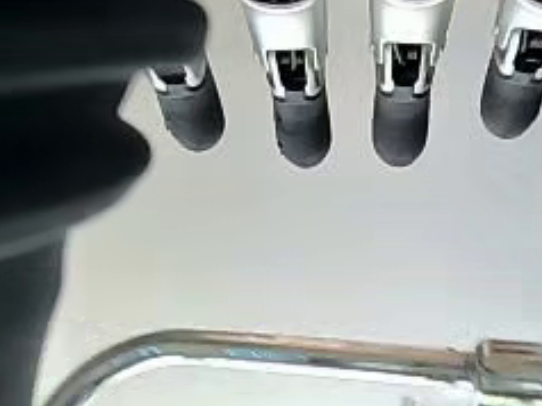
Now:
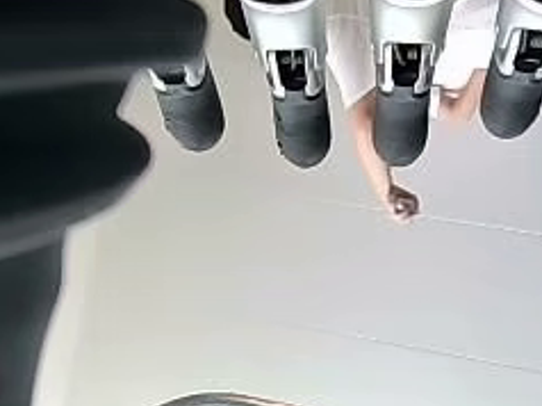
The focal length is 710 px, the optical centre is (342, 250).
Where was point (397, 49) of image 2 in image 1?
on the gripper
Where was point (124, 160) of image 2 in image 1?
on the gripper
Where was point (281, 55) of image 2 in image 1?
on the gripper
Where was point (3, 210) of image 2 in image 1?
on the gripper
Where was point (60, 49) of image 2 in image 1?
on the gripper
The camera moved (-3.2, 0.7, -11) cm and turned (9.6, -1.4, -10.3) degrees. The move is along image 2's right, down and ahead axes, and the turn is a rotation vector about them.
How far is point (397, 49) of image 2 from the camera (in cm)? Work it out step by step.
In image 1: it moves with the camera, so can't triangulate
Depth by eye ≈ 16.9 cm
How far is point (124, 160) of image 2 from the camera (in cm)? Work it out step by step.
In image 1: it moves with the camera, so can't triangulate
Depth by eye ≈ 7.2 cm
